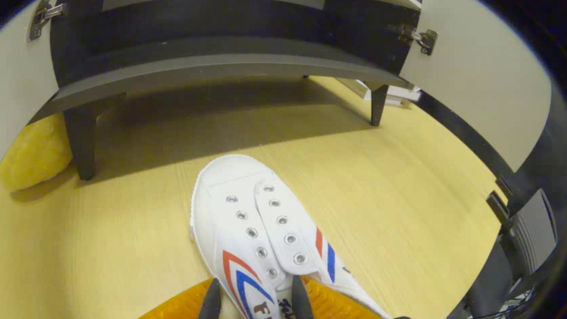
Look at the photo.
Where in the image do you see a white shoe, and how far from the camera (in cm)?
(255, 236), 14.6 cm
Point to the shoe cabinet, then give the depth in cm.
(222, 53), 21.2 cm
Does the spot at (257, 151) sit beyond the 13 cm mark from the camera? Reply YES or NO.
YES.
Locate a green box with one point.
I'd need a view that shows the green box, and this one doesn't.
Tell me how far into the scene the spot at (188, 311) sits, measured from the camera. I need it in cm.
That's 8.0 cm.
